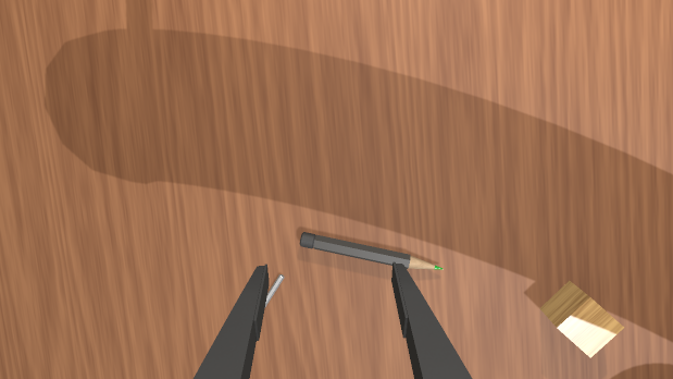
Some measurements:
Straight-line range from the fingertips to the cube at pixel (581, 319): 174 millimetres.
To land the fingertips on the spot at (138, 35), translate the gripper 130 millimetres left, 64 millimetres up and 170 millimetres forward.
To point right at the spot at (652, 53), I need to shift 196 millimetres right and 60 millimetres up.
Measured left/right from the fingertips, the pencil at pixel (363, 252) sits 23 millimetres right.
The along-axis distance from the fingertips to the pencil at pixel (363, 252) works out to 90 millimetres.
